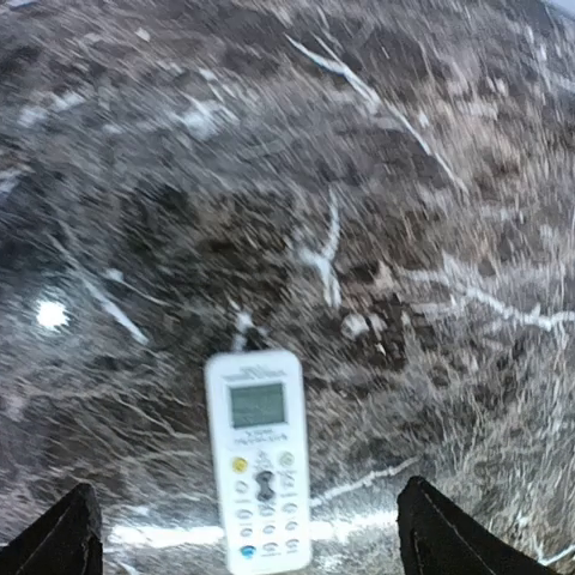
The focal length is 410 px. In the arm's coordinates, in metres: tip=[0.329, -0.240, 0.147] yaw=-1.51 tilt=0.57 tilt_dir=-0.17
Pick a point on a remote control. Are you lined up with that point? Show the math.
Remote control: pixel (255, 392)
Where the gripper would land: (219, 425)
Offset right in the image: about 0.019 m
Offset up in the image: about 0.017 m
Image right, in the arm's axes = (cos(yaw), sin(yaw)) = (cos(-1.51), sin(-1.51)) = (0.061, -0.998)
Image up, in the arm's axes = (-sin(yaw), cos(yaw)) = (0.998, 0.061)
Move = offset right * image right + offset up * image up = 0.019 * (0.061, -0.998) + 0.017 * (0.998, 0.061) = (0.018, -0.018) m
Target = tip + move = (0.329, -0.240) + (0.018, -0.018) = (0.347, -0.258) m
Distance to move = sqrt(0.018^2 + (-0.018)^2) = 0.025 m
Lined up (within 0.02 m)? 0.025 >= 0.02, so no
